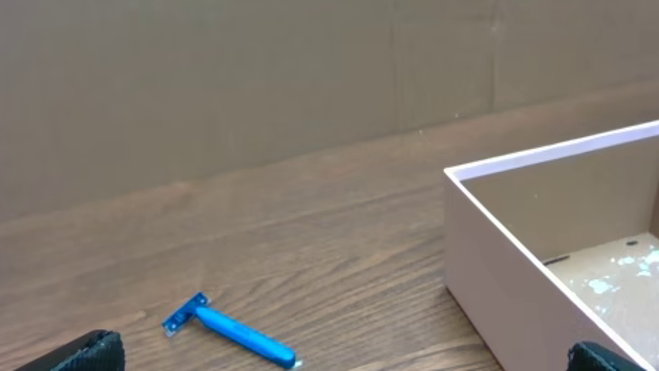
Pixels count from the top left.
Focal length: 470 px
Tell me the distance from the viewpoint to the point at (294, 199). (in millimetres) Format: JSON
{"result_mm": 524}
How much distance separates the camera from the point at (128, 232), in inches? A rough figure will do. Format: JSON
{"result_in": 20}
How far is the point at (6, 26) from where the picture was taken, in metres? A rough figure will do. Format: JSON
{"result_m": 0.49}
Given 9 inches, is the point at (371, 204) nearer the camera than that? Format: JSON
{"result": false}
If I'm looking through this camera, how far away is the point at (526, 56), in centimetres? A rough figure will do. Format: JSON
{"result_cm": 64}
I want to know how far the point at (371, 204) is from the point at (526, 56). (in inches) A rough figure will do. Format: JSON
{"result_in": 13}
